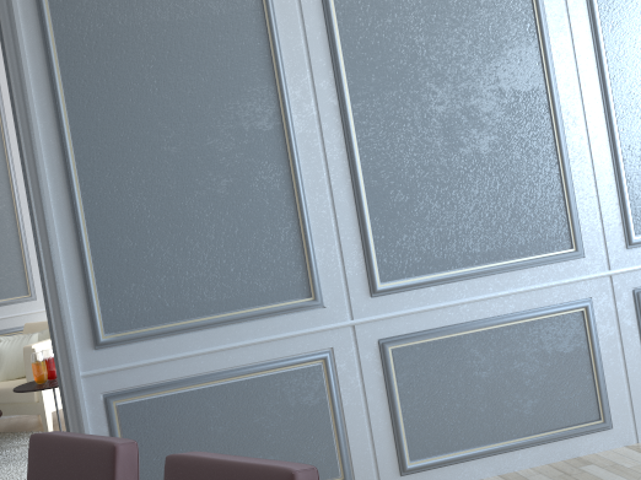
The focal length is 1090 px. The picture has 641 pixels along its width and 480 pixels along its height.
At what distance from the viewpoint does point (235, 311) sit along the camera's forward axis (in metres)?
3.87

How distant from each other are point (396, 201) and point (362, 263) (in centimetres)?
26

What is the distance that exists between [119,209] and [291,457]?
42.3 inches

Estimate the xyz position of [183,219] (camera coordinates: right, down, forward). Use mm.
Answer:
(-482, -74, 3821)

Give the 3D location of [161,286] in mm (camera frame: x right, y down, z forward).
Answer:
(-557, 163, 3806)

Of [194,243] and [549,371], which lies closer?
[194,243]

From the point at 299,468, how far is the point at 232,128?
1.91 m

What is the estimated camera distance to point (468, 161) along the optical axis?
405 centimetres

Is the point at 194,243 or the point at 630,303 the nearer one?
the point at 194,243

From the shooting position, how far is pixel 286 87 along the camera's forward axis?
3892 mm

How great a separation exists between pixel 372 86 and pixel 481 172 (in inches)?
20.6

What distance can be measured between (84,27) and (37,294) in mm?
3820

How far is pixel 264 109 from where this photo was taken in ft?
12.7

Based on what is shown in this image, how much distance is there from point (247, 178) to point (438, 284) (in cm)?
81

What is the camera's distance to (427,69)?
4.01 m

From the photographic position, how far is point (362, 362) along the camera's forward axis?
397cm

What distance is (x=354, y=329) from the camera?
156 inches

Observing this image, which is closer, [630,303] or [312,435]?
[312,435]

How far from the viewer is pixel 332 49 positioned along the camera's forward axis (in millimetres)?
3928

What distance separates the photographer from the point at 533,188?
13.5 ft

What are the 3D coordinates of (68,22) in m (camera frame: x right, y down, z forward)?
(-0.87, -0.75, 3.72)
